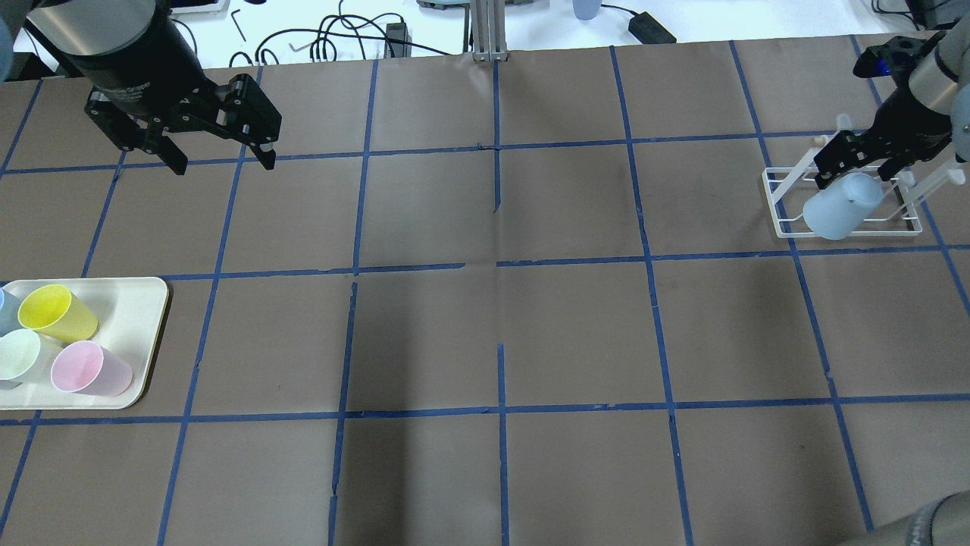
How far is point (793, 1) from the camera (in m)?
1.204
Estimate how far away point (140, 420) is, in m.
0.806
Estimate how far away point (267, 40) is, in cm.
122.1
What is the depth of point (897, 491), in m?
0.718
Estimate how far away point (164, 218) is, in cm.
95.8
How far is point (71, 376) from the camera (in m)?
0.790
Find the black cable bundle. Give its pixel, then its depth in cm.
(333, 26), 123.2 cm
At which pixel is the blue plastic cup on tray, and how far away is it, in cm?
(10, 322), 81.9 cm
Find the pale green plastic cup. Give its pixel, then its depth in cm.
(24, 354), 81.5 cm
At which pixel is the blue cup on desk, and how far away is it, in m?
(586, 10), 1.187 m
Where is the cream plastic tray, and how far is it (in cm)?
(129, 312), 87.8 cm
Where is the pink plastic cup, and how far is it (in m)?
(86, 368), 0.807 m
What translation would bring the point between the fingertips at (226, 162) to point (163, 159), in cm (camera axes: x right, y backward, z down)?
-4.9, 2.4, 0.2
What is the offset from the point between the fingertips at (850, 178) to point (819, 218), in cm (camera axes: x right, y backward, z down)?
-1.8, -4.1, 5.1
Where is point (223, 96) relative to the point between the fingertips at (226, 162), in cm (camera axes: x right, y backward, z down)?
4.4, 9.3, -3.6
